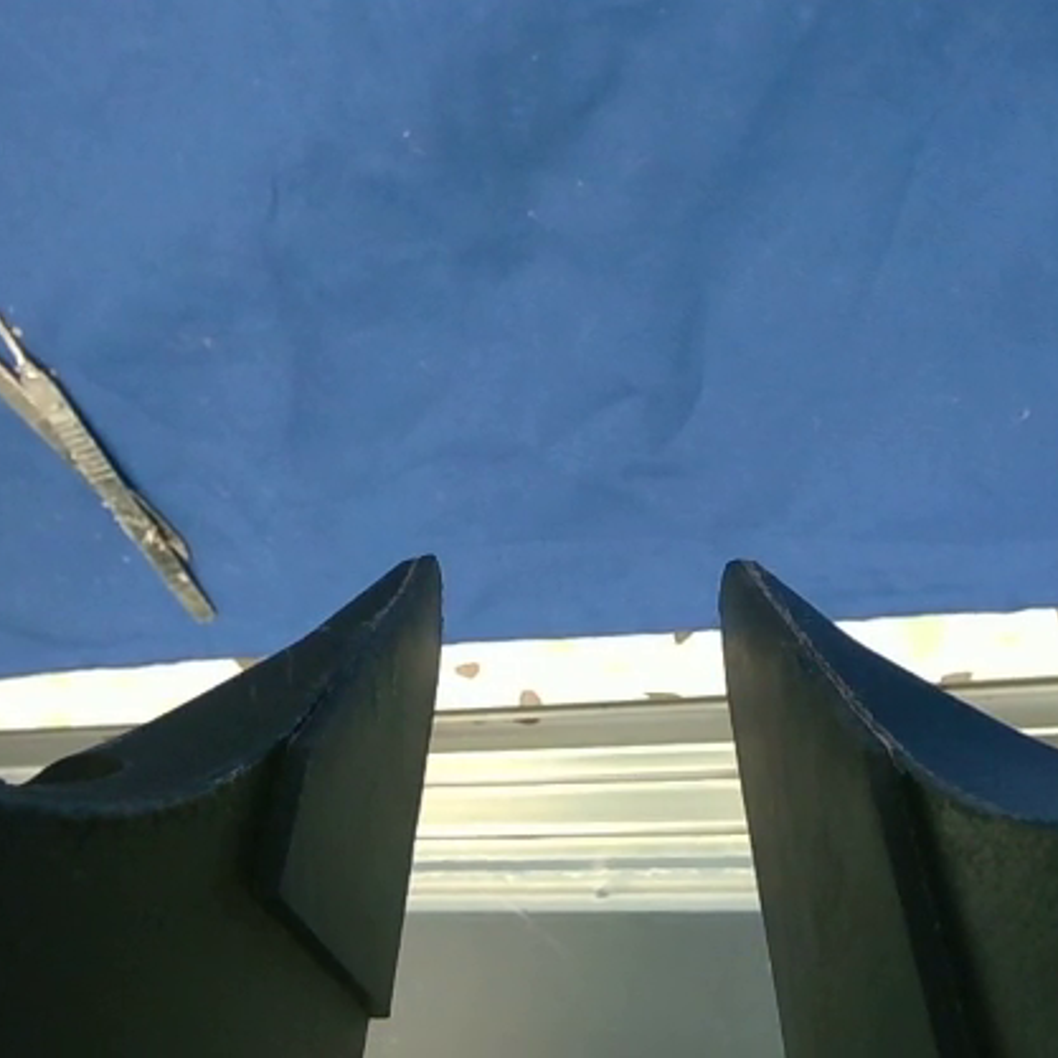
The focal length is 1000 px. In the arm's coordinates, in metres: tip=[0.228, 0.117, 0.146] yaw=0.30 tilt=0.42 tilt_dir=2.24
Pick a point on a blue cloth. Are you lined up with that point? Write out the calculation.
Blue cloth: at (594, 219)
Going straight down, the gripper lands at: (664, 303)
Gap right in the picture ≈ -0.018 m
Gap up in the picture ≈ 0.022 m
Picture right, in the arm's axes = (cos(yaw), sin(yaw)) = (cos(0.30), sin(0.30)) = (0.955, 0.296)
Picture up, in the arm's axes = (-sin(yaw), cos(yaw)) = (-0.296, 0.955)
Move = gap right × picture right + gap up × picture up = -0.018 × (0.955, 0.296) + 0.022 × (-0.296, 0.955) = (-0.024, 0.016) m
Goal = tip + move = (0.228, 0.117) + (-0.024, 0.016) = (0.204, 0.133) m
Distance to move = √((-0.024)² + 0.016²) = 0.029 m
Lined up (within 0.02 m)? 0.029 ≥ 0.02, so no
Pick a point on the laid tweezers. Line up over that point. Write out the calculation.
Laid tweezers: at (29, 386)
Going straight down, the gripper lands at: (664, 303)
Gap right in the picture ≈ -0.193 m
Gap up in the picture ≈ -0.036 m
Picture right, in the arm's axes = (cos(yaw), sin(yaw)) = (cos(0.30), sin(0.30)) = (0.955, 0.296)
Picture up, in the arm's axes = (-sin(yaw), cos(yaw)) = (-0.296, 0.955)
Move = gap right × picture right + gap up × picture up = -0.193 × (0.955, 0.296) + (-0.036) × (-0.296, 0.955) = (-0.174, -0.092) m
Goal = tip + move = (0.228, 0.117) + (-0.174, -0.092) = (0.054, 0.025) m
Distance to move = √((-0.174)² + (-0.092)²) = 0.197 m
Lined up already (within 0.02 m)? 0.197 ≥ 0.02, so no
